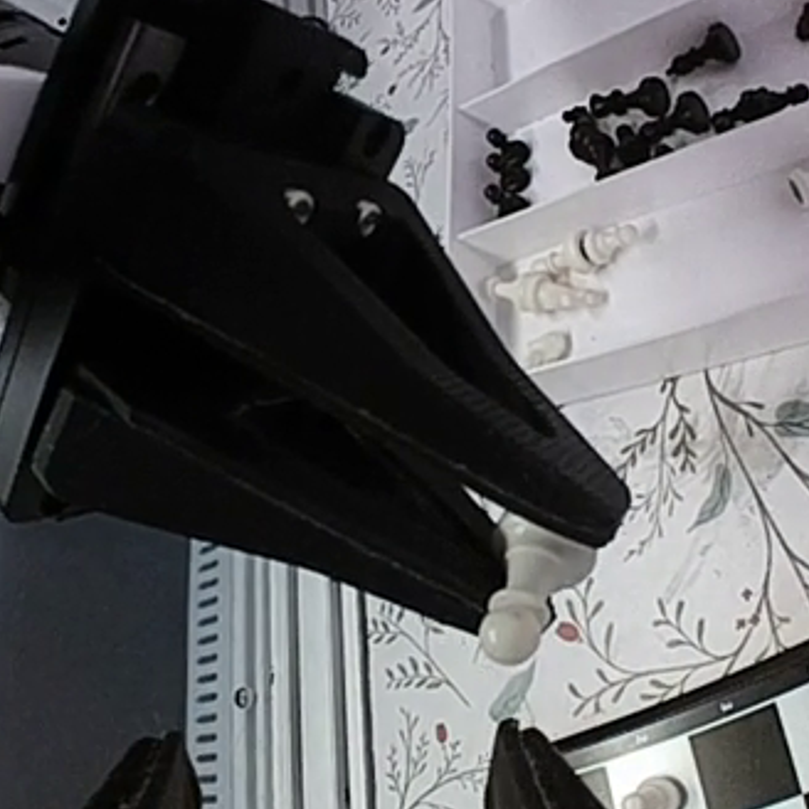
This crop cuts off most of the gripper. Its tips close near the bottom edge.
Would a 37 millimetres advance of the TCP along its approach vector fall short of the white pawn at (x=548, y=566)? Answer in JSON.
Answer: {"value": false}
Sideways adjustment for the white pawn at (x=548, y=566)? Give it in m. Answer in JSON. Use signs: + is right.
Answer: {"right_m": 0.029}
